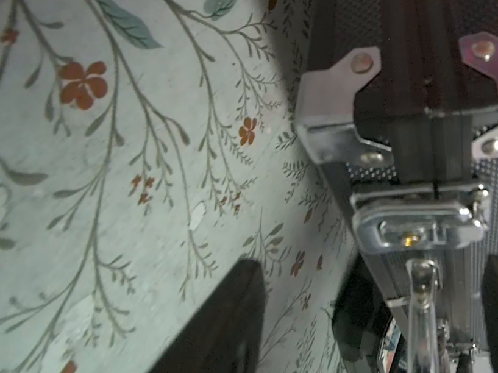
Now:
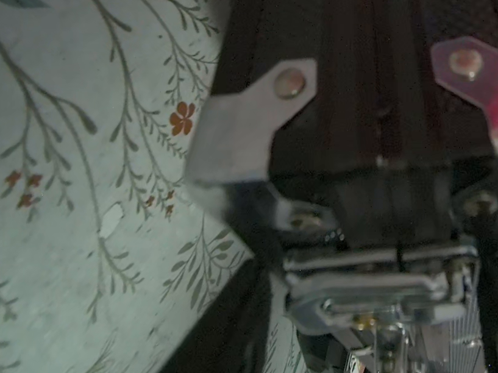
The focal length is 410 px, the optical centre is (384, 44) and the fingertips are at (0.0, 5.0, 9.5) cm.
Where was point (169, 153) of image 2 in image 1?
[237, 160]
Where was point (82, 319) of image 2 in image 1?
[176, 297]
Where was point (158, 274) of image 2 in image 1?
[227, 263]
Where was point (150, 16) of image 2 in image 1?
[227, 48]
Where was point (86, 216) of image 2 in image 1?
[180, 211]
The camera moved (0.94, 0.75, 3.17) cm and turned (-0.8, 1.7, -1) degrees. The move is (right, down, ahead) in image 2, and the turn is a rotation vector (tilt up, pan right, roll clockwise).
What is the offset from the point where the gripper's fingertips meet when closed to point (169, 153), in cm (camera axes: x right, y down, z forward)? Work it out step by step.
In image 1: (237, 160)
Lens distortion: small
Corrected for the turn = (237, 160) rotated by (0.8, -1.7, 1) degrees = (222, 152)
Parallax in x = 222 - 169 = 53 px
Pixels from centre = 222 - 384 = -162 px
Depth = (focal length · move right - pixels from centre · move ahead) / parallax = (410 · 0.94 - (-162) · 3.17) / 53 = (385.4 - (-513.54)) / 53 = 898.94 / 53 = 17.0 cm
Right of the camera ≈ -8.9 cm
Down from the camera ≈ 4.2 cm
Offset = (right, down, depth) - fingertips = (-8.9, 4.2, 17.0) - (0.0, 5.0, 9.5) = (-8.9, -0.8, 7.5) cm
Between the fingers? no
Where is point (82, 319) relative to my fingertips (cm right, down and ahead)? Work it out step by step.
In image 1: (176, 297)
Lens distortion: small
Corrected for the turn = (176, 297) rotated by (0.8, -1.7, 1) degrees = (158, 289)
Parallax in x = 158 - 82 = 76 px
Pixels from centre = 158 - 384 = -226 px
Depth = (focal length · move right - pixels from centre · move ahead) / parallax = (410 · 0.94 - (-226) · 3.17) / 76 = (385.4 - (-716.42)) / 76 = 1101.82 / 76 = 14.5 cm
Right of the camera ≈ -10.7 cm
Down from the camera ≈ 9.1 cm
Offset = (right, down, depth) - fingertips = (-10.7, 9.1, 14.5) - (0.0, 5.0, 9.5) = (-10.7, 4.1, 5.0) cm
Between the fingers? no
